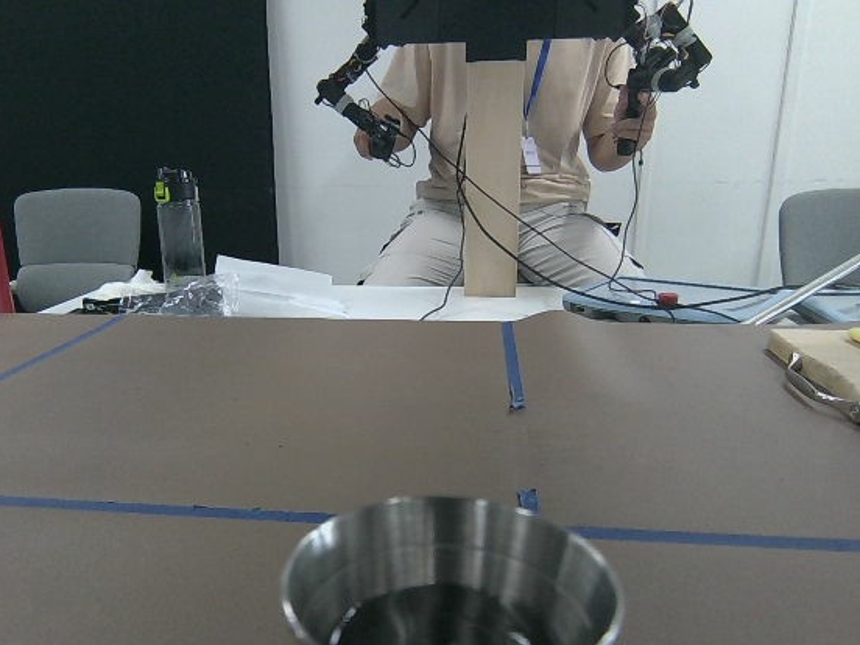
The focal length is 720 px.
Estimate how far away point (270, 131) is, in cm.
241.2
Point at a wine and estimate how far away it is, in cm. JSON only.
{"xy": [447, 641], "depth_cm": 12.1}
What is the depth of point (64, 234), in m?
2.425
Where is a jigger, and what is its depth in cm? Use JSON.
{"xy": [447, 585], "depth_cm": 12.3}
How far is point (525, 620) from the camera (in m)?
0.118
